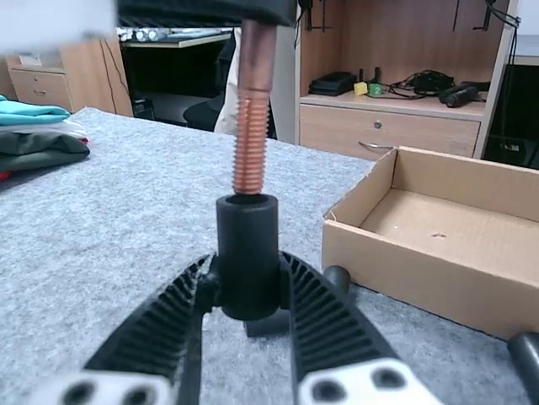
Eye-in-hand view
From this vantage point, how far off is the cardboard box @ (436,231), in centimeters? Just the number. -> 29.5
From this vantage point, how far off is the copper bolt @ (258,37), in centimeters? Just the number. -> 10.7
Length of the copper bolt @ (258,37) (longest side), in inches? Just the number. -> 1.9
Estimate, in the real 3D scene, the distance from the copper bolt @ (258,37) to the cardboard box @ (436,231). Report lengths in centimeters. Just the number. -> 24.1
